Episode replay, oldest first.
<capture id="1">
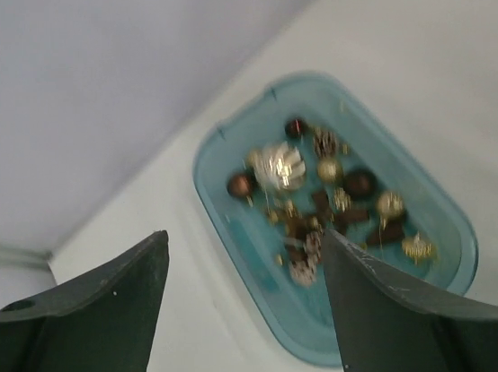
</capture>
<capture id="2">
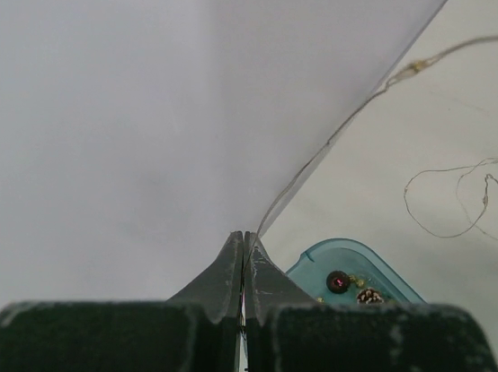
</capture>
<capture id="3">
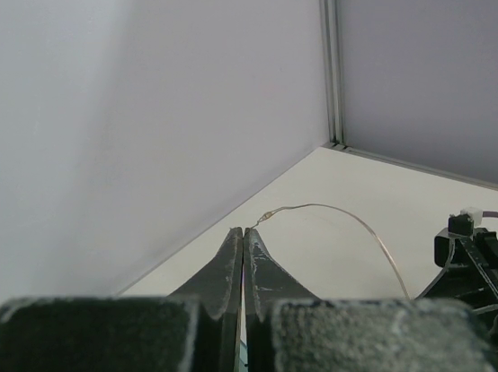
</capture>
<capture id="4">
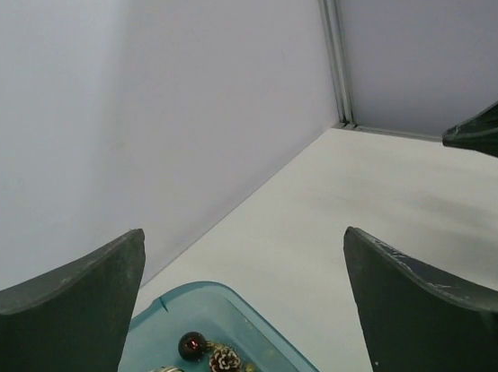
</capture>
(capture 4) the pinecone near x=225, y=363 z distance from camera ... 0.403 m
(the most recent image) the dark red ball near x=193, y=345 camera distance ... 0.439 m
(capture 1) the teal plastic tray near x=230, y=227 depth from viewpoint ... 0.493 m
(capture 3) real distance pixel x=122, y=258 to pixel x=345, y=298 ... 0.363 m
